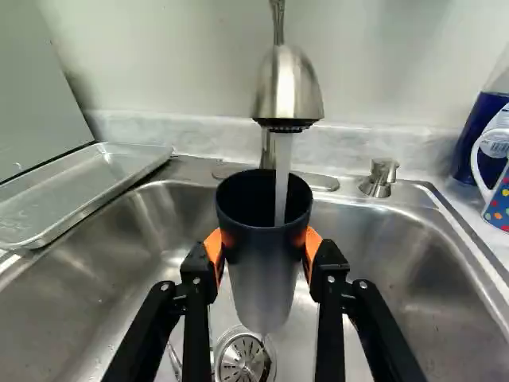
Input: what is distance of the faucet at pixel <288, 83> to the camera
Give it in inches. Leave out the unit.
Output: 4.7
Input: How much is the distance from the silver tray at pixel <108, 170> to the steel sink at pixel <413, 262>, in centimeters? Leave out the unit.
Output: 63.5
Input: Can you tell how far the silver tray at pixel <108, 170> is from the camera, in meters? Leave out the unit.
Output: 0.434
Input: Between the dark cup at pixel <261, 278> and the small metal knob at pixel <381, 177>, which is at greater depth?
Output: small metal knob
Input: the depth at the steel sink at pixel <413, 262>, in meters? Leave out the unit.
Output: 0.307
